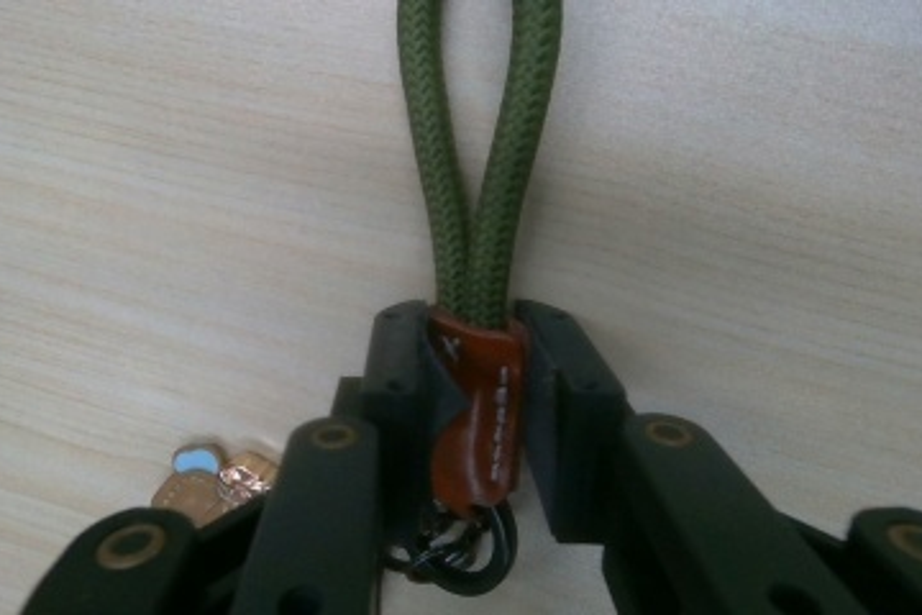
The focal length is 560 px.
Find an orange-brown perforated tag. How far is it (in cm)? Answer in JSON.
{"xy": [482, 354], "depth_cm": 8.5}
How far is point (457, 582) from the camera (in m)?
0.099
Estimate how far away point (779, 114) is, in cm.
9.1
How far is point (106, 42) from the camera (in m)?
0.114
